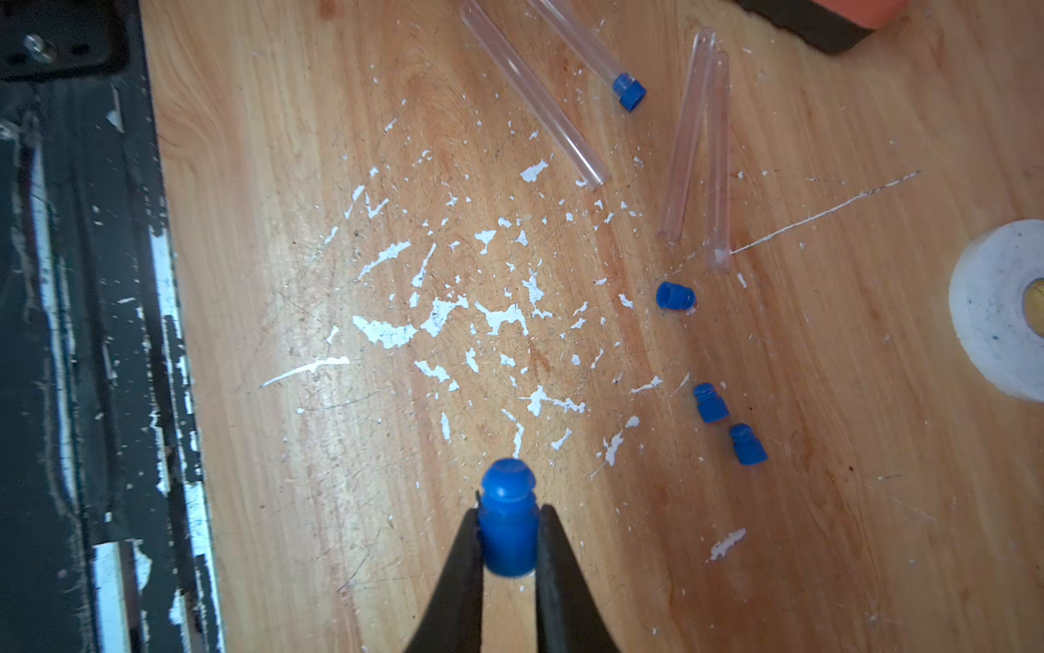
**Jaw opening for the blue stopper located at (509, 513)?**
14 mm.

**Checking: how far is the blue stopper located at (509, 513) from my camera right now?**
86 mm.

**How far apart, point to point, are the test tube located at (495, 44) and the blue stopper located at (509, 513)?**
278 mm.

